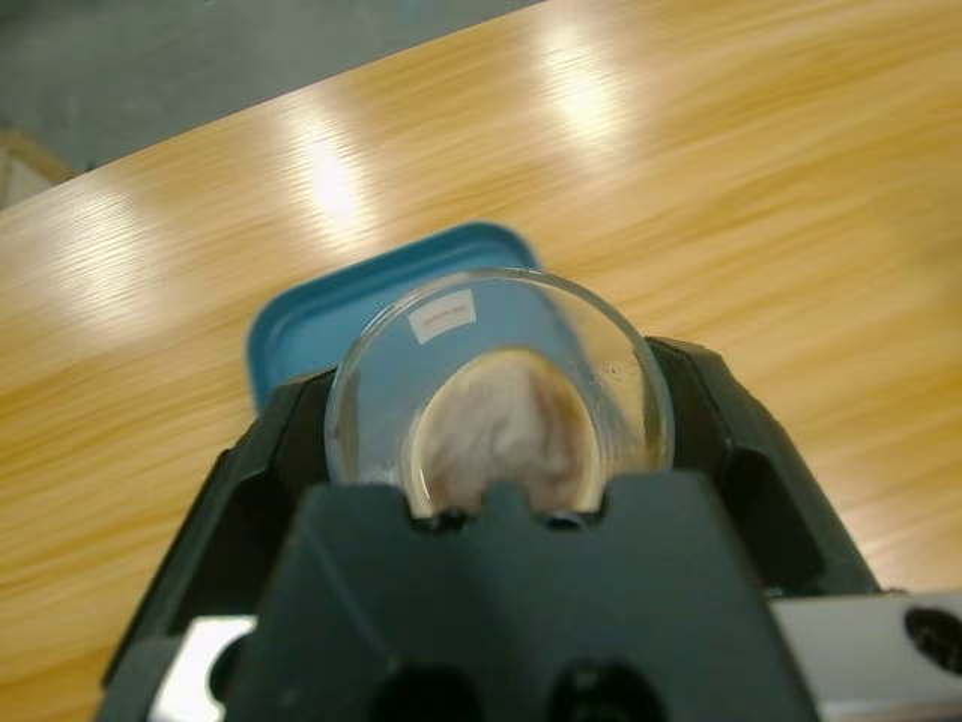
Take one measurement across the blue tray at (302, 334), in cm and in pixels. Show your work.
Real size ≈ 16.4 cm
Edges: (248, 362), (510, 230)
Apparent size = √((510 - 248)² + (362 - 230)²) = 293 px
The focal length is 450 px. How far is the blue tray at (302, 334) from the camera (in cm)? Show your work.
Depth = focal length × real size / apparent size = 450 × 16.4 / 293 = 25.2 cm
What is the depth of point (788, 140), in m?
0.254
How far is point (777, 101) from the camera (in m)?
0.262
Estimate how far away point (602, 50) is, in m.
0.290
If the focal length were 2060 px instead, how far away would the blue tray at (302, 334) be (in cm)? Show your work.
Depth = focal length × real size / apparent size = 2060 × 16.4 / 293 = 115.3 cm
